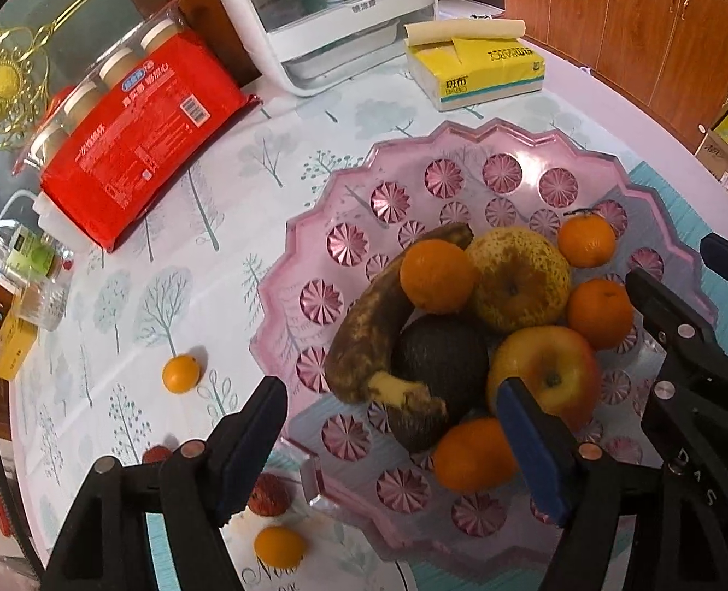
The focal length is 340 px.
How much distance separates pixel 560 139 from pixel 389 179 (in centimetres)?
12.6

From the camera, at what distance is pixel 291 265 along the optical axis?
20.2 centimetres

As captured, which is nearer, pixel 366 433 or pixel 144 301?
pixel 366 433

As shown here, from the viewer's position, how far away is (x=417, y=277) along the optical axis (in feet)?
0.557

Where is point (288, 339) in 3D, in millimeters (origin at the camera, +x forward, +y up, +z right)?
(189, -25, -43)

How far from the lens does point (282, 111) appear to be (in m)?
0.384

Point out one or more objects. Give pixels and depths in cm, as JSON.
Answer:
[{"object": "apple", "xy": [545, 367], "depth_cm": 14.6}, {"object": "pear", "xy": [520, 279], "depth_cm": 16.9}, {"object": "red lychee-like fruit", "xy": [268, 494], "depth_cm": 18.8}, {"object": "small orange", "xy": [181, 374], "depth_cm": 24.1}, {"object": "dark avocado", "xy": [436, 361], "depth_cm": 16.4}, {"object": "spotted banana", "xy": [374, 328], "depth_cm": 17.1}]

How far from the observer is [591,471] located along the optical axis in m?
0.059

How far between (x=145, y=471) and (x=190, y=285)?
26.8 cm

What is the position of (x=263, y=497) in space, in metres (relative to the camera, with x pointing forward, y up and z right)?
(0.186, -0.132, -0.068)

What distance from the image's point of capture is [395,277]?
0.197 meters

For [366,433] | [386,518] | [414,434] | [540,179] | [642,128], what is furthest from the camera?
[642,128]

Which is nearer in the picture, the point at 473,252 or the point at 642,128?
the point at 473,252

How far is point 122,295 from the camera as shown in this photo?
0.332 m

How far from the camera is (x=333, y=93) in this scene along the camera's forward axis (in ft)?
1.223

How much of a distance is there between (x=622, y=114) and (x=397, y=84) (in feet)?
0.917

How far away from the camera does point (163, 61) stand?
285 mm

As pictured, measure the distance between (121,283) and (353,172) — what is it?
0.330m
